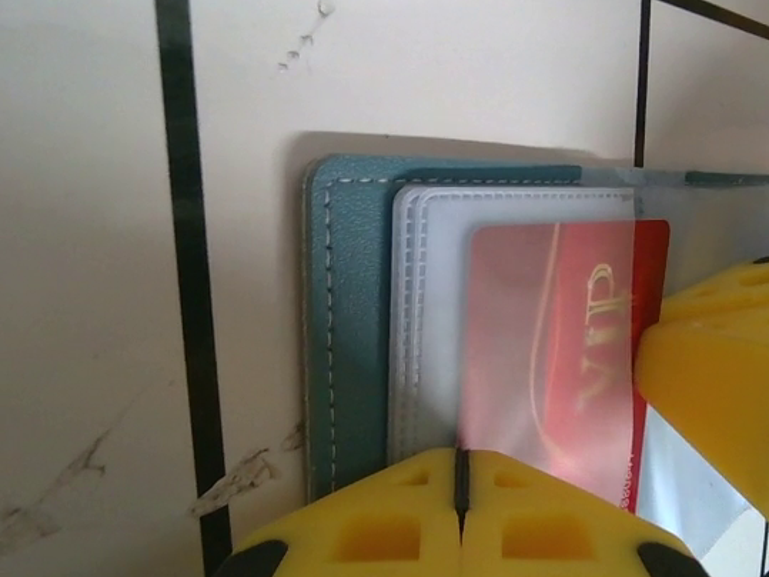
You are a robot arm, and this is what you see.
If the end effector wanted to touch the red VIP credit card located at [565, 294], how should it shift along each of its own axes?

Go 0.019 m right, 0.023 m up and 0.021 m forward.

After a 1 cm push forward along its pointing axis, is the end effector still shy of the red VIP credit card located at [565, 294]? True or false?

True

